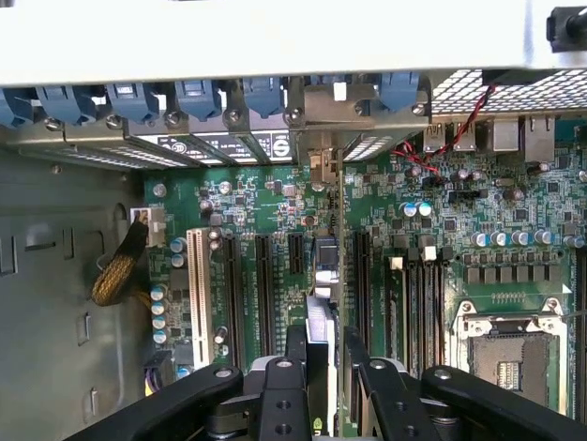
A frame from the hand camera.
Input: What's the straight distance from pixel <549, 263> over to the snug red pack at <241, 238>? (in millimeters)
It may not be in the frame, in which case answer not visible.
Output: not visible
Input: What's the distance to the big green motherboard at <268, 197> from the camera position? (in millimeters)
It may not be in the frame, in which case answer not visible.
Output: 233 mm
